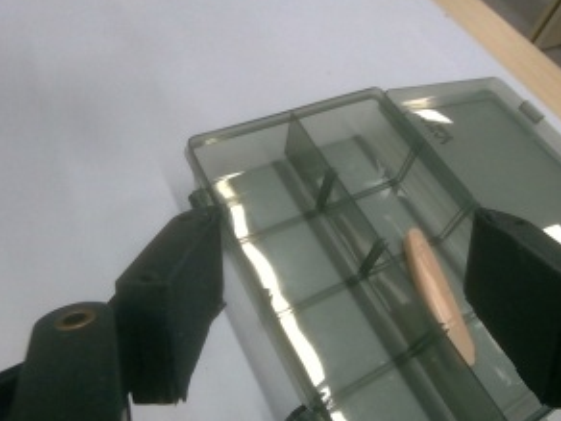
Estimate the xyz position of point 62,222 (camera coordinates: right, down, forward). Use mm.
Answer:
(-119, 6, 237)

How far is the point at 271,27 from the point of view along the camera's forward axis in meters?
0.356

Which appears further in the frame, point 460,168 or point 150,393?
point 460,168

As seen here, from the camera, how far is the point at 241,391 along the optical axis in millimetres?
198

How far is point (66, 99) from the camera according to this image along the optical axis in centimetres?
28.6

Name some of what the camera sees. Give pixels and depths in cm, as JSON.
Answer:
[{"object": "stick", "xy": [440, 293], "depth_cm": 22.3}, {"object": "open box lid", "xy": [515, 168], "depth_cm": 29.1}]

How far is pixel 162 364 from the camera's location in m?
0.071

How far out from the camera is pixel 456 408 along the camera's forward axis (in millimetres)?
195

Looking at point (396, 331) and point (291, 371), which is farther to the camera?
point (396, 331)

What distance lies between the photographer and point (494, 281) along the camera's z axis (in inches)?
3.37

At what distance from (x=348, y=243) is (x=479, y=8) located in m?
0.377

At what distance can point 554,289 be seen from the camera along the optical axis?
68mm

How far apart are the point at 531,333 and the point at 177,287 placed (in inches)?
2.54

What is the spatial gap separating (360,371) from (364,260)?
5.7 cm

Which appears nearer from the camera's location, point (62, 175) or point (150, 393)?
point (150, 393)

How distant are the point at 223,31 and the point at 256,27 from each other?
28 millimetres

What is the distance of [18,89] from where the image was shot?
287 millimetres

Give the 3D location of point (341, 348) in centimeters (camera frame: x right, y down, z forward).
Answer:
(3.1, 7.0, 21.2)
